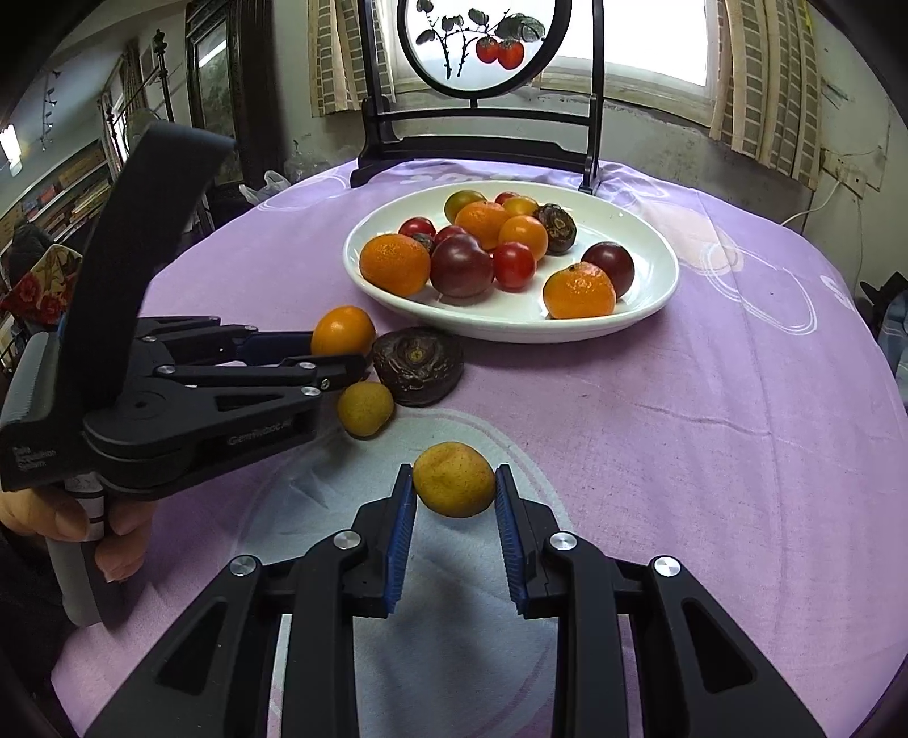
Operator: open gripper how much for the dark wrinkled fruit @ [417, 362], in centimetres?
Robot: 4.4 centimetres
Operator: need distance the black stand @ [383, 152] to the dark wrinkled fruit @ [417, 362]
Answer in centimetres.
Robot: 49.3 centimetres
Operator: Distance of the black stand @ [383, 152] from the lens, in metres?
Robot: 0.475 metres
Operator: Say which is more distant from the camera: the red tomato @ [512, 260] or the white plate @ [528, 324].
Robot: the red tomato
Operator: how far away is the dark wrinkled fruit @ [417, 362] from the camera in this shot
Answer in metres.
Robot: 0.171 metres
